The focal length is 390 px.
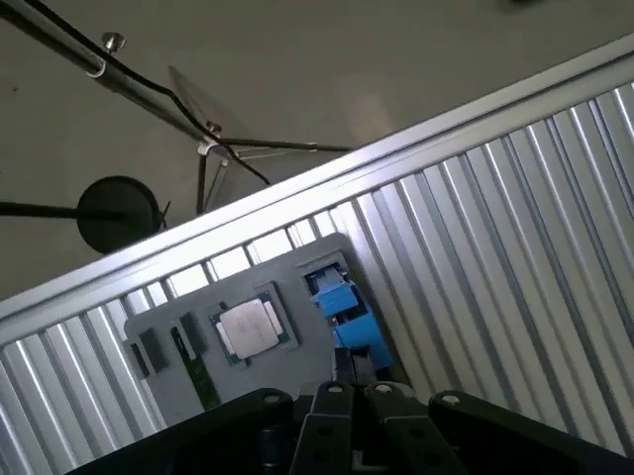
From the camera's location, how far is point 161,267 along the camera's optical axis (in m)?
0.34

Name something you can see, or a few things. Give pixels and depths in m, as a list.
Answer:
- chip (249, 328): 0.318 m
- disk (347, 312): 0.195 m

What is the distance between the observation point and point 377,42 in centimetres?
114.4

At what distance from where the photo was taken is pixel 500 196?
13.29 inches

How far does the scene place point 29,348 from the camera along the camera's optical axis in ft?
1.11

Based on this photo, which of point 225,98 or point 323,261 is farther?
point 225,98

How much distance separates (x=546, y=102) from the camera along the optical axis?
337mm

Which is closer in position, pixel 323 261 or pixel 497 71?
pixel 323 261

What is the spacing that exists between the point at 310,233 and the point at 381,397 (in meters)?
0.23

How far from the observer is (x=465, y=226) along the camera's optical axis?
1.113 feet

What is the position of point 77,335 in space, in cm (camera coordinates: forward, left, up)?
(33.9, 20.8, -8.1)

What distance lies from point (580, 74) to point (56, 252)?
1.27 m

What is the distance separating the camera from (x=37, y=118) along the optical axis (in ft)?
3.69

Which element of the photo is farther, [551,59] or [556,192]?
[551,59]

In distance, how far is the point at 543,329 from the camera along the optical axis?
337 millimetres

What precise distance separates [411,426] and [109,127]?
1264 millimetres

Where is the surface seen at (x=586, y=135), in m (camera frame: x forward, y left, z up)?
(0.337, -0.235, 0.094)

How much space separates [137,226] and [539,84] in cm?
101.5
